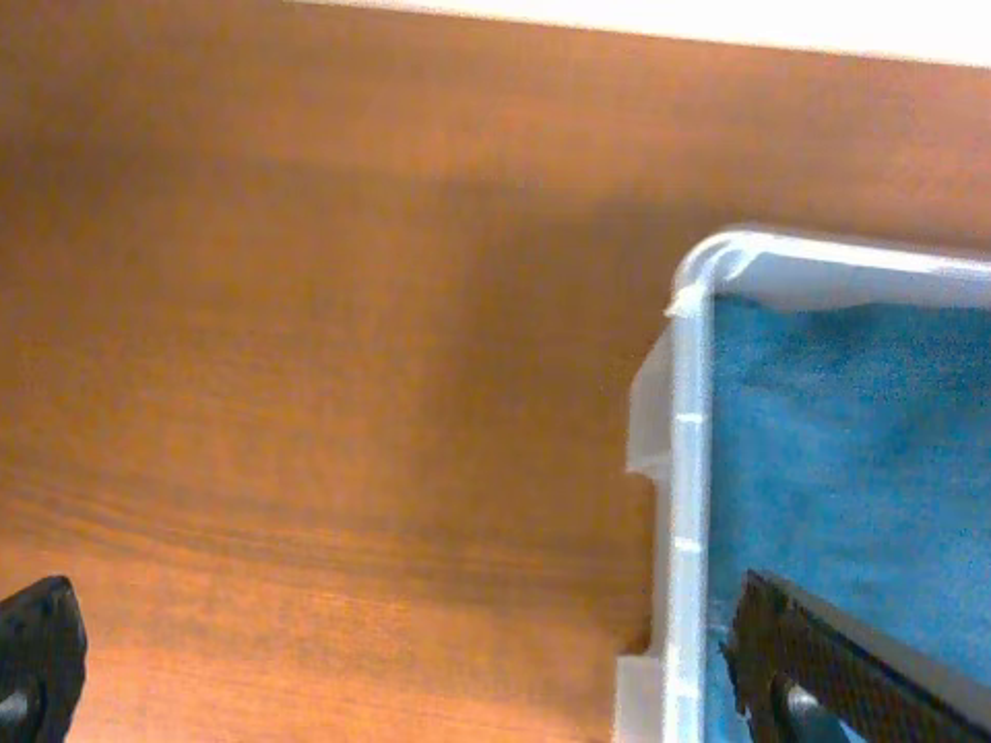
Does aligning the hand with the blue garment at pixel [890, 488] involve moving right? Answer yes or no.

yes

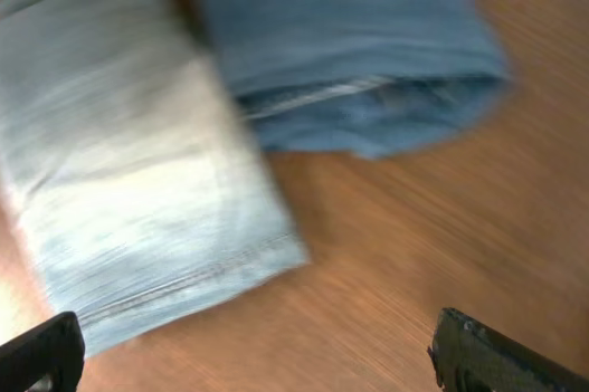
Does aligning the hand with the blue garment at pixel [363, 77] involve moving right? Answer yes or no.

yes

